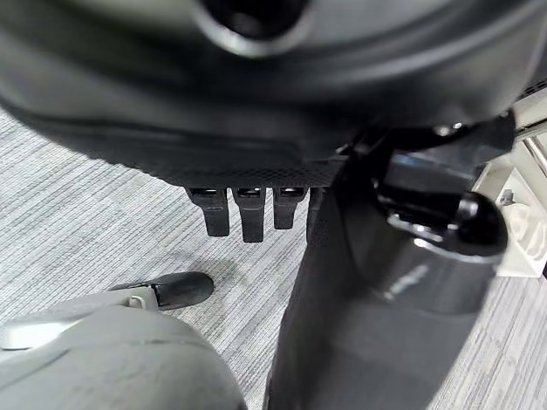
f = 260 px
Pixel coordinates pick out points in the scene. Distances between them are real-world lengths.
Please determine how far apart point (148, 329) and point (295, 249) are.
54.6 cm
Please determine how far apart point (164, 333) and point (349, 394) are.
10.8 cm
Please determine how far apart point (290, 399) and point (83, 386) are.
8.0 cm
